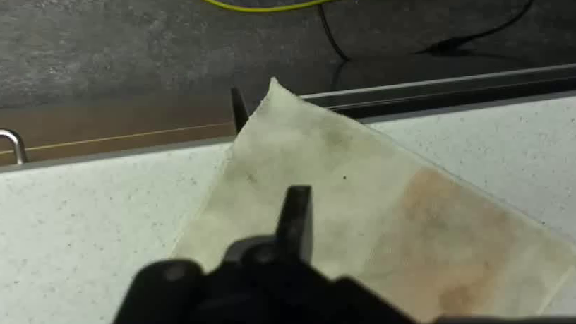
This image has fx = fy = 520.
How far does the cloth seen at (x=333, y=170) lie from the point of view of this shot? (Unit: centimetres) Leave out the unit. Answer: 36
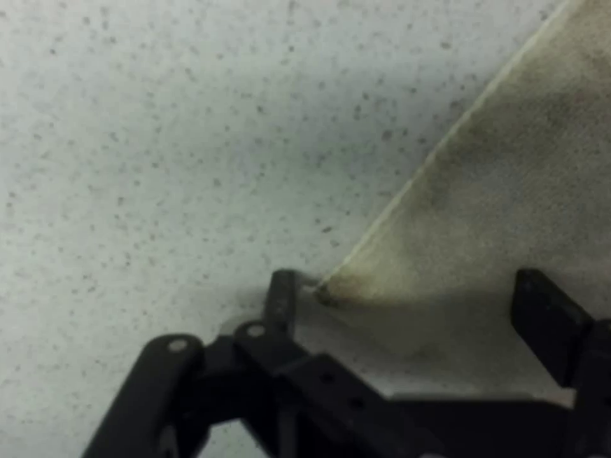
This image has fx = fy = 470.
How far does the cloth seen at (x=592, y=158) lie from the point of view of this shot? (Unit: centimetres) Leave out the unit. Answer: 14
